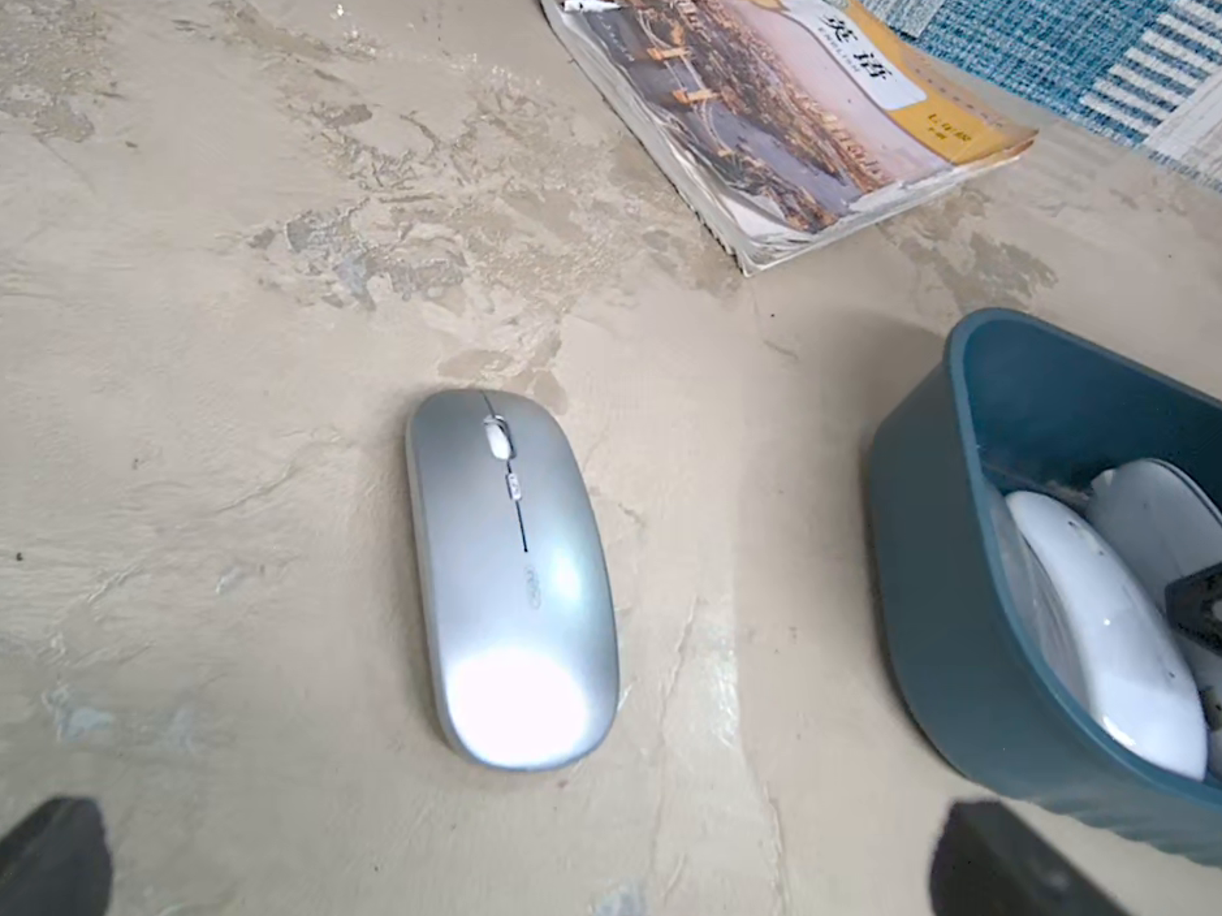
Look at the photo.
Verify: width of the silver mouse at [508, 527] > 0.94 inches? yes
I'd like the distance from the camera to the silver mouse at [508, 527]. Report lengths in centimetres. It's 24.9 centimetres away.
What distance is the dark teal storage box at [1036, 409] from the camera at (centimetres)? That's 35.0 centimetres.
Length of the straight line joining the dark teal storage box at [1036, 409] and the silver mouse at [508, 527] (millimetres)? 233 millimetres
